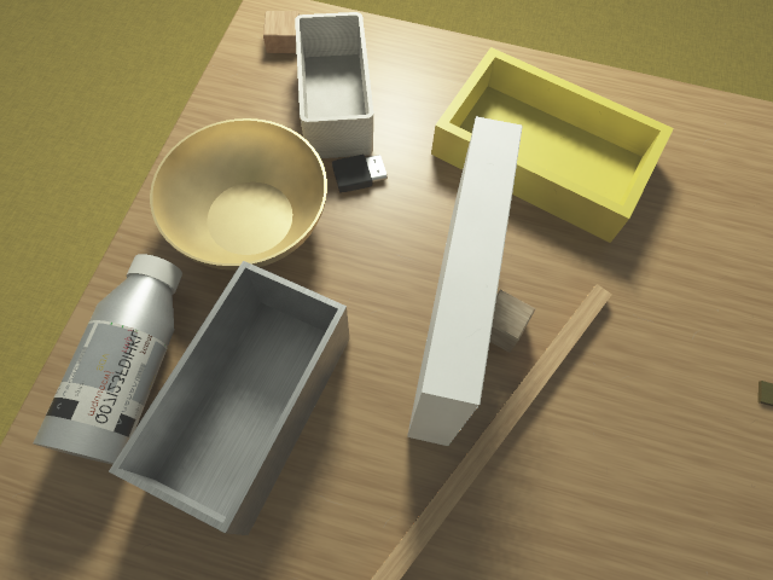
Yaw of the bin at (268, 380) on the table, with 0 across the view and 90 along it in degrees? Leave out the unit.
65
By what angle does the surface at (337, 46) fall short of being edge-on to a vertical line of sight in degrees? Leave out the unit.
0
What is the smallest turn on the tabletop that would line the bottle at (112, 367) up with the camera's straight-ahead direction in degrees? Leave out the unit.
9
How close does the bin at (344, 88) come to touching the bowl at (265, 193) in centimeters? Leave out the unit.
1.0
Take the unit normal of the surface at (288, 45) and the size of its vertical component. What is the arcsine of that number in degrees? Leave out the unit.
0
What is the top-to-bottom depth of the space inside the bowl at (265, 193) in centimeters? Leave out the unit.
3.6
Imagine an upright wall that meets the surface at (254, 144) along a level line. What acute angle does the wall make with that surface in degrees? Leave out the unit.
33
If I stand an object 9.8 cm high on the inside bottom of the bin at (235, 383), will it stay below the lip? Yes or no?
No
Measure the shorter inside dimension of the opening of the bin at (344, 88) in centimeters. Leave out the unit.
4.4
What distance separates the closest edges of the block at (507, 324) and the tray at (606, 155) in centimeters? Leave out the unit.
8.5
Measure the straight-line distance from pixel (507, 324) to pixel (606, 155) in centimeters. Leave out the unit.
17.3
